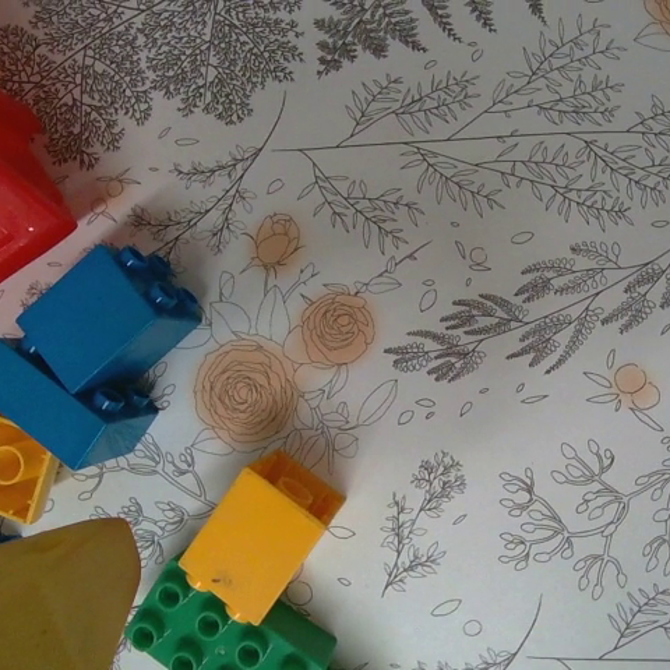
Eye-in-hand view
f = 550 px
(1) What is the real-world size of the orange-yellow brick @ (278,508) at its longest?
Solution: 47 millimeters
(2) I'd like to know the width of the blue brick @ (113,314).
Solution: 51 millimeters
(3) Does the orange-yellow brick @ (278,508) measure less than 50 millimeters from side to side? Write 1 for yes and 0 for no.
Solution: 1
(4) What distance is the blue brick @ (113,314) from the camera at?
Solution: 172 millimeters
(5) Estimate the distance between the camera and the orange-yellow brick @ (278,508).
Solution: 165 millimeters
